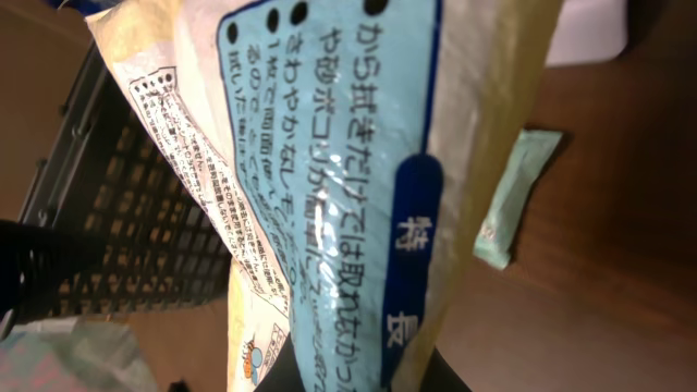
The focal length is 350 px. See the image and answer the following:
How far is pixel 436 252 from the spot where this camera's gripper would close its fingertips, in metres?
0.048

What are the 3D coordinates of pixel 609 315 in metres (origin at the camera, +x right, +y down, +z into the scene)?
(0.194, 0.089, 0.257)

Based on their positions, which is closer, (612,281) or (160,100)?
(160,100)

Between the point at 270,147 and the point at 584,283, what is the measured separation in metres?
0.297

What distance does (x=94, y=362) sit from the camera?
866 millimetres

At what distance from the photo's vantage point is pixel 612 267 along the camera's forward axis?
263mm

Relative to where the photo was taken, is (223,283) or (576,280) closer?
(576,280)

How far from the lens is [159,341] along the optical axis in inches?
28.80

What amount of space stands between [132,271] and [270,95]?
1.595 ft

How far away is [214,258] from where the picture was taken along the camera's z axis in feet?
1.763

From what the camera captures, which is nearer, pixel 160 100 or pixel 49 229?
pixel 160 100

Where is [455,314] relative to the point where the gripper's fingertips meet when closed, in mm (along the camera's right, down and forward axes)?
(105, 79, 239)

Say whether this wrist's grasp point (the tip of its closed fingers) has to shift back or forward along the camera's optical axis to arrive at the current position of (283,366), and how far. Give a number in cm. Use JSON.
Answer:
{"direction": "back", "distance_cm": 3.3}

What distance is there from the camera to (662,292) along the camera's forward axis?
0.792ft

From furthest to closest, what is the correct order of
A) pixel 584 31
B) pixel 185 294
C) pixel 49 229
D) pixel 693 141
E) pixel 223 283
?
pixel 223 283, pixel 185 294, pixel 49 229, pixel 584 31, pixel 693 141

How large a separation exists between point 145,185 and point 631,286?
497 mm

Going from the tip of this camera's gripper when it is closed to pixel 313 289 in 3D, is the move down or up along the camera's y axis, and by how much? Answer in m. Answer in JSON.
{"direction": "up", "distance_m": 0.019}

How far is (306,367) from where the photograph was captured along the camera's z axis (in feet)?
0.197

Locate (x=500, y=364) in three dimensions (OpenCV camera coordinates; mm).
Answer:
(131, 144, 296)

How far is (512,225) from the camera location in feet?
1.005

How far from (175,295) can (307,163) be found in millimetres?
533

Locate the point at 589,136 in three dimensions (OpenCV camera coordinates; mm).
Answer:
(208, -49, 298)

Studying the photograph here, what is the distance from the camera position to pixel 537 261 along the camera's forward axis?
0.298 meters

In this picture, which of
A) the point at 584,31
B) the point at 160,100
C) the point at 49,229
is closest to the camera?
the point at 160,100

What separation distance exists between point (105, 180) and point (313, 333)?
436 mm

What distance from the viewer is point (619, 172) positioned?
0.907 feet
